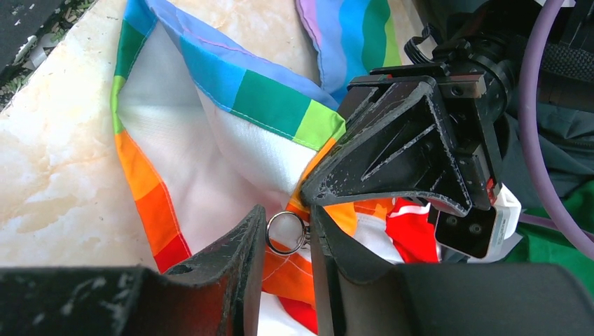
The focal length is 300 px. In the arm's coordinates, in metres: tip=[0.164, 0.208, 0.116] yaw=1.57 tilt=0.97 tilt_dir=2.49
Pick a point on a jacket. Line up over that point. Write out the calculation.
Jacket: at (211, 161)
Where the gripper would land: (206, 183)
Error right in the picture ≈ 0.005 m
Error up in the picture ≈ 0.015 m
Picture right, in the arm's axes = (cos(yaw), sin(yaw)) = (cos(1.57), sin(1.57)) = (0.001, 1.000)
Picture up, in the arm's axes = (-sin(yaw), cos(yaw)) = (-1.000, 0.001)
Move = error right × picture right + error up × picture up = 0.005 × (0.001, 1.000) + 0.015 × (-1.000, 0.001) = (-0.015, 0.005) m
New position = tip + move = (0.164, 0.208) + (-0.015, 0.005) = (0.149, 0.213) m
Distance to move = √((-0.015)² + 0.005²) = 0.016 m
Lined up already (within 0.02 m)? 0.016 < 0.02, so yes
